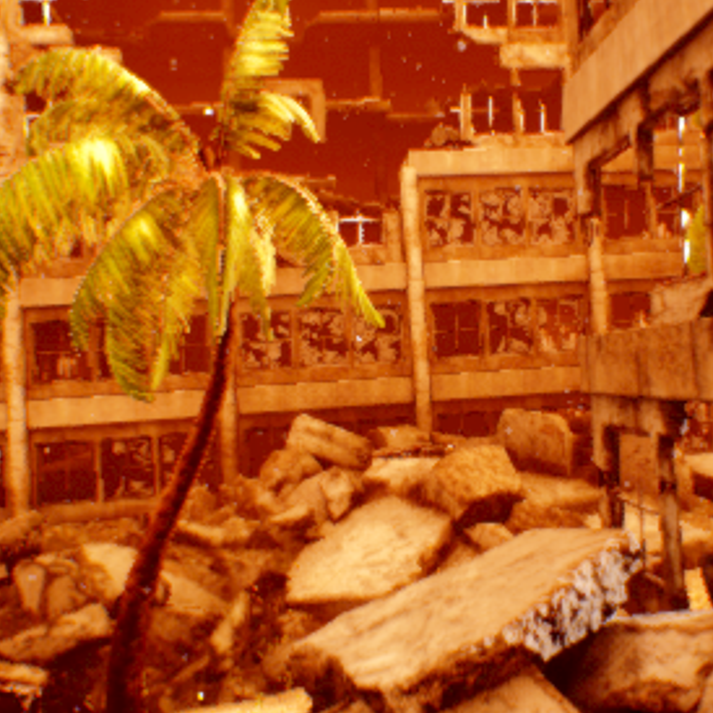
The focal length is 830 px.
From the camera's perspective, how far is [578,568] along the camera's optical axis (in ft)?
23.5

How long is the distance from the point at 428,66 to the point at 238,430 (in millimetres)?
17085

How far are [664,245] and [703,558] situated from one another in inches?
640

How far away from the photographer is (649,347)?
25.0ft

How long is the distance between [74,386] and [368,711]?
16680 mm

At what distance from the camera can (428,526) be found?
15.4m

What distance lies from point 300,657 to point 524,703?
2651 mm

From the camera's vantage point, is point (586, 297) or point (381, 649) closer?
point (381, 649)

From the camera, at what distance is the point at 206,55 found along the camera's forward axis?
98.1 ft

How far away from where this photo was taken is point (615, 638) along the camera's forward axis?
23.0ft

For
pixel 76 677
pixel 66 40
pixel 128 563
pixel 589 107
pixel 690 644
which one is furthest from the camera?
pixel 66 40

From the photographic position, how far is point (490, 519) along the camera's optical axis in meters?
15.6

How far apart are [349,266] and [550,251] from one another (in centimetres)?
1184

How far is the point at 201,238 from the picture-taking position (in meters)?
9.92

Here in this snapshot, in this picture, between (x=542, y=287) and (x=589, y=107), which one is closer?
(x=589, y=107)

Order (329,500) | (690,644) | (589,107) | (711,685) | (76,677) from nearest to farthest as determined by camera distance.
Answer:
1. (711,685)
2. (690,644)
3. (589,107)
4. (76,677)
5. (329,500)

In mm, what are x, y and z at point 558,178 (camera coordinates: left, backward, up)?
(-5660, -22375, 4932)

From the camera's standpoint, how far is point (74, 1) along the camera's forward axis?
31619 millimetres

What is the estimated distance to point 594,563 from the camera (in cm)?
723

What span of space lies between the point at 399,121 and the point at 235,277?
62.7 ft

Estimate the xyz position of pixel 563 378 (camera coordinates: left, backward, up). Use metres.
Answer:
(-5.72, -22.13, -0.58)

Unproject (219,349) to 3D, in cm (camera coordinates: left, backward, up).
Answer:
(164, -1069, 10)

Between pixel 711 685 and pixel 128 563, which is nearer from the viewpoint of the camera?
pixel 711 685
